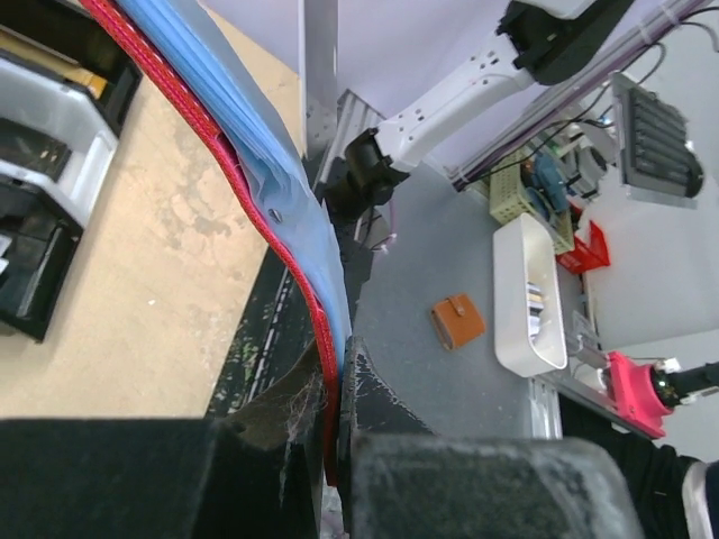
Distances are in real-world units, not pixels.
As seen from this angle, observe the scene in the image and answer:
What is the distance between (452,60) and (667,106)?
1.295ft

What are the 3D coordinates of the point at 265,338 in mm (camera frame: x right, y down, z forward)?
(-121, 80, 534)

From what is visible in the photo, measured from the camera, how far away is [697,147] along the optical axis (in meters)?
2.480

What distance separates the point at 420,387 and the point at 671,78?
2455mm

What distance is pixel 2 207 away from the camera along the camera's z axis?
1.272ft

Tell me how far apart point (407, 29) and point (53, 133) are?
22.47 inches

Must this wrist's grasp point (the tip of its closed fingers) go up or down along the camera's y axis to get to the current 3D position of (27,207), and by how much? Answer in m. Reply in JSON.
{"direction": "up", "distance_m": 0.084}

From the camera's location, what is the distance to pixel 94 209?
47.3 centimetres

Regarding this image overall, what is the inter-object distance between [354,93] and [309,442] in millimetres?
889

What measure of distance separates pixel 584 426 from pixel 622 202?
287.5cm

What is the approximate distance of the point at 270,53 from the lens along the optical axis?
31.93 inches

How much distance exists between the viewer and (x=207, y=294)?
1.678 ft

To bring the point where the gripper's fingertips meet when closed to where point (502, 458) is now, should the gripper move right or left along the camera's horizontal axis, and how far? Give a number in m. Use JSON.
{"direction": "right", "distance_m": 0.018}

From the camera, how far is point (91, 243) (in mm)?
456

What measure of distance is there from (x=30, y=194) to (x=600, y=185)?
1575 millimetres

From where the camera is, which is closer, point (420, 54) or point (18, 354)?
point (18, 354)

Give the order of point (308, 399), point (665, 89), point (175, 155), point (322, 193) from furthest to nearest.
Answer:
point (665, 89)
point (322, 193)
point (175, 155)
point (308, 399)

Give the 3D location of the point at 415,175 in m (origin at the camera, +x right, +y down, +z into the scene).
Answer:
(0.100, -0.195, 0.875)

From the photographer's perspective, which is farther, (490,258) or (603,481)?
(490,258)

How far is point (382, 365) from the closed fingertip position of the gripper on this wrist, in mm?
495

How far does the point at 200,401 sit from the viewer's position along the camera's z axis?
45.6 cm

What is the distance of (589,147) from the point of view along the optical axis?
1412 millimetres

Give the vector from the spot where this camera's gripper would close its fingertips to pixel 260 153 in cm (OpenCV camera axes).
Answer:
(-1.5, -5.1, -5.4)

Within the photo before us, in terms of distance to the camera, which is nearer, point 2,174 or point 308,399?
point 308,399

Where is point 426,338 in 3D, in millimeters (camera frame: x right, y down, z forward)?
(97, 104, 695)

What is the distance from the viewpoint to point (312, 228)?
0.352ft

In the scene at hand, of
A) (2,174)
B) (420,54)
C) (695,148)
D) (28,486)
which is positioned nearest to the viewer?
(28,486)
